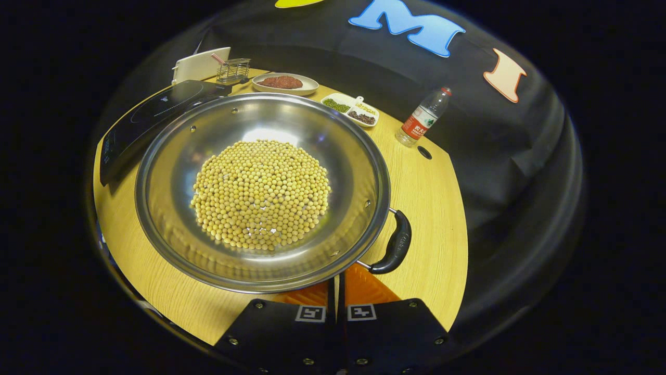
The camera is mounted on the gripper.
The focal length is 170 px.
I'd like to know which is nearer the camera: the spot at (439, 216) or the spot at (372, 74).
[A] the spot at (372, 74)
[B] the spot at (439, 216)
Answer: [B] the spot at (439, 216)
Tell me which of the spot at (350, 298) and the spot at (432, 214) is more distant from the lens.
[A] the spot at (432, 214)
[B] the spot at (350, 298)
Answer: [A] the spot at (432, 214)
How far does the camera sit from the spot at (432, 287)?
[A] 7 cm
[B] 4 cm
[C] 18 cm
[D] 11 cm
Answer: [C] 18 cm
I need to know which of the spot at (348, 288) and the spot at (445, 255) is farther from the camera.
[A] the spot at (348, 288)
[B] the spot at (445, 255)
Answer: [B] the spot at (445, 255)
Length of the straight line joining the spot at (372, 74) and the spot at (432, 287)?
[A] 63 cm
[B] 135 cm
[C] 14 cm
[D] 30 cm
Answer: [A] 63 cm
